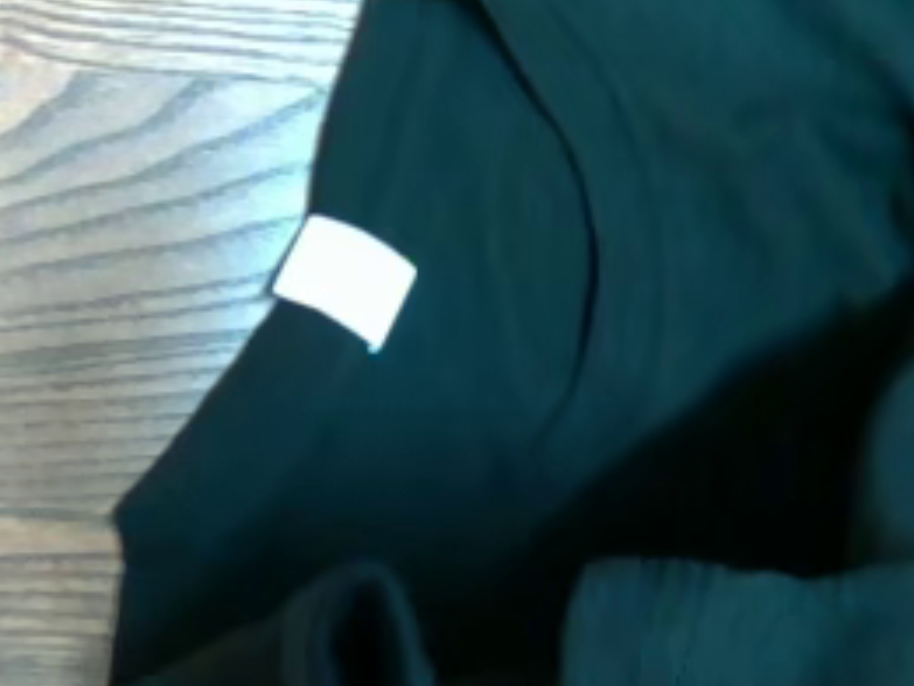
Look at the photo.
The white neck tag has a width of 0.034 m.
